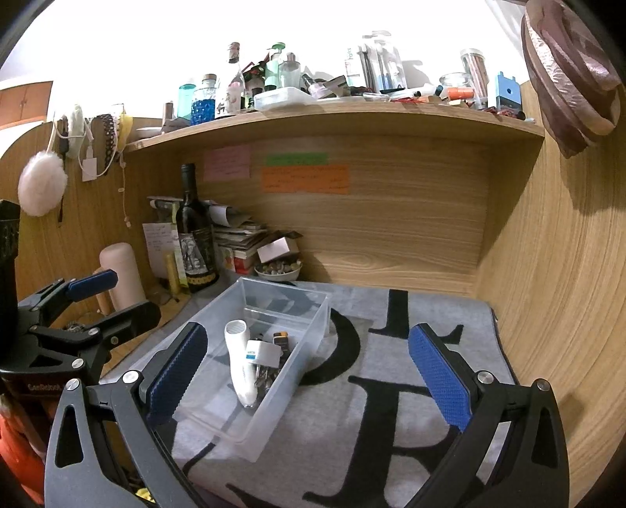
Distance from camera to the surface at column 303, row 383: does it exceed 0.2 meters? yes
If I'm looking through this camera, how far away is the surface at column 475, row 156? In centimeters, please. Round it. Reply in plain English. The surface at column 475, row 156 is at a depth of 39 centimeters.
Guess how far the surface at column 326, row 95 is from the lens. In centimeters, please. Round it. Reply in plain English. The surface at column 326, row 95 sits 28 centimeters from the camera.
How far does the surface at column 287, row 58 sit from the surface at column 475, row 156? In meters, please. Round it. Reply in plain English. Straight-line distance, the surface at column 475, row 156 to the surface at column 287, row 58: 0.43 meters.
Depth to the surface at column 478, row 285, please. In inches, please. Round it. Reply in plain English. From the viewpoint of this photo, the surface at column 478, row 285 is 17 inches away.
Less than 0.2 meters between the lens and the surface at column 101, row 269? no
